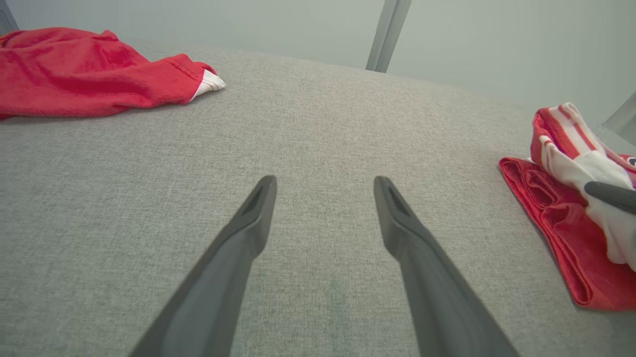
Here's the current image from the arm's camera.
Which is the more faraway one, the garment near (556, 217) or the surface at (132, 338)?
the garment near (556, 217)

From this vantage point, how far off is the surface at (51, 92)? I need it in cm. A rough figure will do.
20cm

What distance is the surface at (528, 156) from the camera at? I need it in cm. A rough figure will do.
28cm

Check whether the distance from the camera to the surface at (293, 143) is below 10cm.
nope

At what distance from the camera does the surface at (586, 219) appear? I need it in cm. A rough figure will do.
18cm

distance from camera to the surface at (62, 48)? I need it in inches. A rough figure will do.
8in

